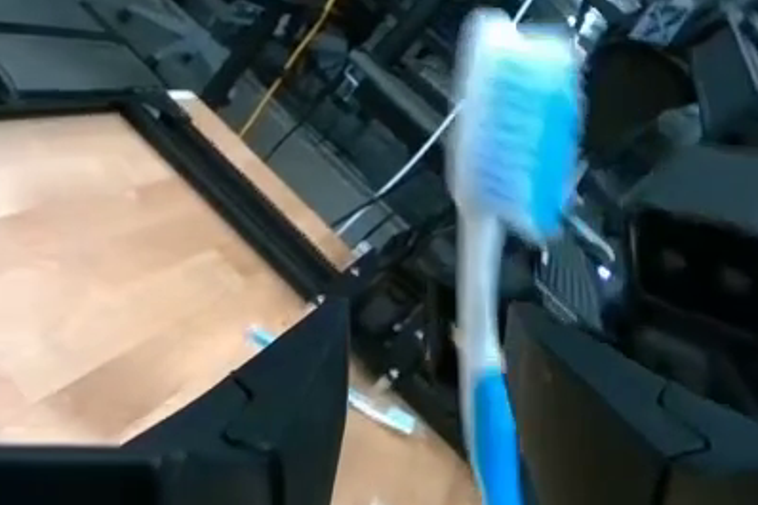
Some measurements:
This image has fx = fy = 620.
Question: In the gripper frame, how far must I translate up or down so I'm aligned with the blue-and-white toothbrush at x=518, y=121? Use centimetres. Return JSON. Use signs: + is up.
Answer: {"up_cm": 3.8}

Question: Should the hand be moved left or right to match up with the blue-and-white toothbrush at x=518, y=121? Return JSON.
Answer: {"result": "right"}

